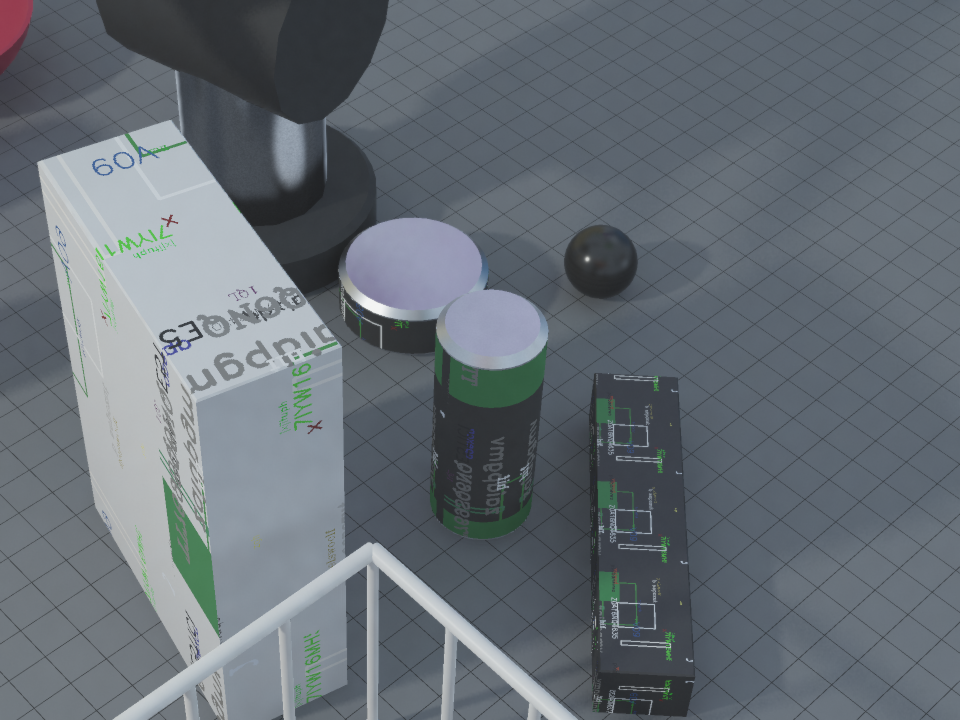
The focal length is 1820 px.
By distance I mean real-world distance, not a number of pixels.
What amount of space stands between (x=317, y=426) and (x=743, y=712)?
0.28 meters

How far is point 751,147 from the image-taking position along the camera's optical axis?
3.840ft

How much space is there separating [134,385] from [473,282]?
0.30m

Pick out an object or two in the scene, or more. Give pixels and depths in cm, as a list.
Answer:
- can (486, 412): 86.3 cm

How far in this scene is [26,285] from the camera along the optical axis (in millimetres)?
1053

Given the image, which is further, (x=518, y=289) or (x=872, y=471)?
(x=518, y=289)

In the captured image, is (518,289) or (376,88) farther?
(376,88)

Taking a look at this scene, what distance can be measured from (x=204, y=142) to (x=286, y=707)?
0.36m

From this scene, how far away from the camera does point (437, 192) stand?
3.695 feet

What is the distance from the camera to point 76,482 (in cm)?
95.2

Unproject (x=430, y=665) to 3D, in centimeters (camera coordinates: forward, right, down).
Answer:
(88.2, -2.4, 14.8)

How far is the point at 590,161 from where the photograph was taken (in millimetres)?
1154

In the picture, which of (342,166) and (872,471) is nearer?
(872,471)

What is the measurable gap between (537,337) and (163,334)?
0.21 metres

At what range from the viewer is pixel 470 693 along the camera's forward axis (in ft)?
2.86

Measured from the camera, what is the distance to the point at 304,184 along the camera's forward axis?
1039mm

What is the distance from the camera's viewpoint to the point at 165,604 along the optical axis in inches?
34.20

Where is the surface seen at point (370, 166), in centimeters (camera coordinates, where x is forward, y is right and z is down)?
(109.1, -6.6, -11.6)
